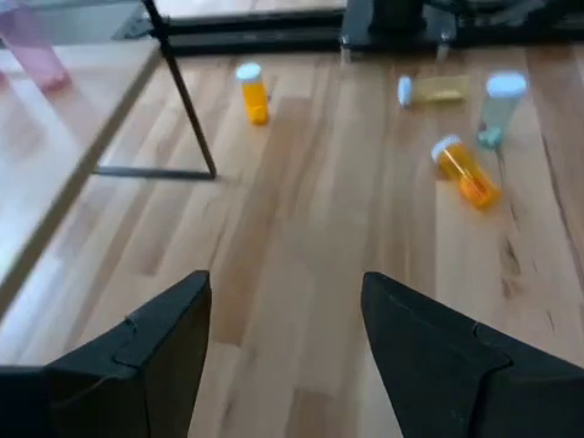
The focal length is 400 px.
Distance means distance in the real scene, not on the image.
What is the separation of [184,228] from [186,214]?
16mm

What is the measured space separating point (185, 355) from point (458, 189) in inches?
12.40

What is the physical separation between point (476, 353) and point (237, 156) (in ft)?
1.174

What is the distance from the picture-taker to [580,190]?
0.327 meters

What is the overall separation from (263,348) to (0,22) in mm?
267

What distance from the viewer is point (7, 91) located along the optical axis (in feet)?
0.873

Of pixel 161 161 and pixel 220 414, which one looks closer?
pixel 220 414

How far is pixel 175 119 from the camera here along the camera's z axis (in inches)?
17.90

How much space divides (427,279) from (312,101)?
9.33 inches

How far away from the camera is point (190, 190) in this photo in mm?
383

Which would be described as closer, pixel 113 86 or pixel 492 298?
pixel 113 86

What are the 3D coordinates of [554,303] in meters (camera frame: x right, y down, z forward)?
(0.174, 0.057, 0.276)

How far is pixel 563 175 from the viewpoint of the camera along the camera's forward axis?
338 millimetres

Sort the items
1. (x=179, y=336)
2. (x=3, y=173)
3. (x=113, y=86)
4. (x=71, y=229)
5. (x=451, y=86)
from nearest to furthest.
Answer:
(x=179, y=336)
(x=3, y=173)
(x=113, y=86)
(x=71, y=229)
(x=451, y=86)

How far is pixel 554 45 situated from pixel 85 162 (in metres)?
0.477

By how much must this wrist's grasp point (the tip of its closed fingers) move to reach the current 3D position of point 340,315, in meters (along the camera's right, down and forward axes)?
(0.034, 0.050, 0.179)

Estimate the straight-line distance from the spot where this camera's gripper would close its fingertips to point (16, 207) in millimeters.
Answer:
167

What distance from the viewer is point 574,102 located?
0.384m

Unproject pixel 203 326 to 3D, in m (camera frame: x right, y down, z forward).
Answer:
(-0.021, 0.025, 0.091)

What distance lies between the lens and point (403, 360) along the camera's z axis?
8.6 cm

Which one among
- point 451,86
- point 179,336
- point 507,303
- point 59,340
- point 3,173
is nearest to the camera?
point 179,336

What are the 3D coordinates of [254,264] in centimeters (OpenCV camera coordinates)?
(-3.1, 3.8, 32.4)

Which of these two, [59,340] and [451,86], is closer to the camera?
[59,340]

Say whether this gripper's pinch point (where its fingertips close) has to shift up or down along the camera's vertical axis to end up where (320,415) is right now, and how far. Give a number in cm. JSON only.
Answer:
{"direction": "down", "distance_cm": 10.5}

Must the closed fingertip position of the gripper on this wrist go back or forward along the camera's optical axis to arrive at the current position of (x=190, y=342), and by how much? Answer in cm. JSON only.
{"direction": "back", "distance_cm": 3.0}

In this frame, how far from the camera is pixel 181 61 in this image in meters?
0.531

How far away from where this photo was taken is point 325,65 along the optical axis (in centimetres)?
47.7
